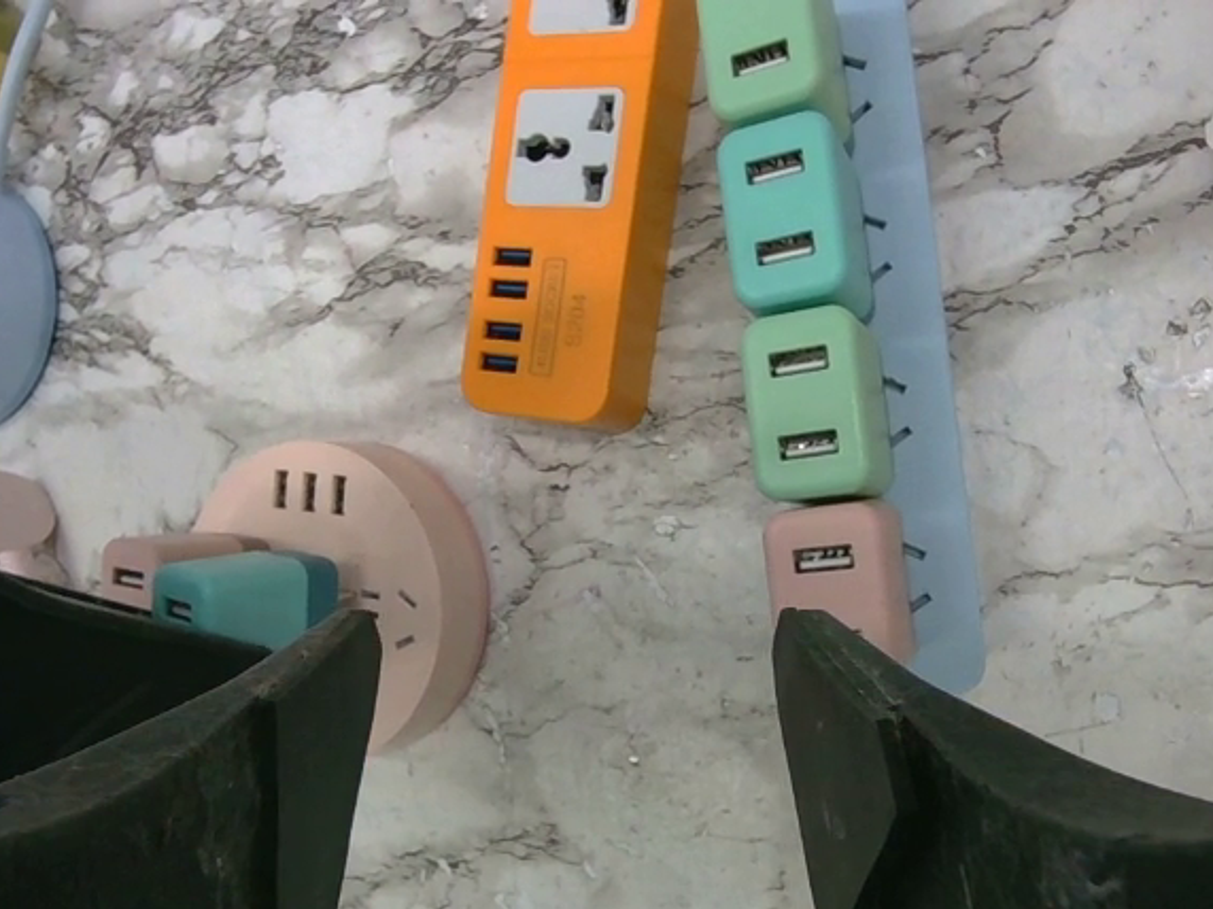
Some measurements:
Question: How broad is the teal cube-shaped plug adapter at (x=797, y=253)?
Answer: Something like 2.9 cm.

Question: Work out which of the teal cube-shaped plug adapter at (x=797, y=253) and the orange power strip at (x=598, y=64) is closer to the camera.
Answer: The teal cube-shaped plug adapter is the nearer one.

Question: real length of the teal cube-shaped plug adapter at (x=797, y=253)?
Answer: Probably 4.1 cm.

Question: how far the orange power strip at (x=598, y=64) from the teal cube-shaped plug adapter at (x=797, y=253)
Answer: Best guess: 10.5 cm.

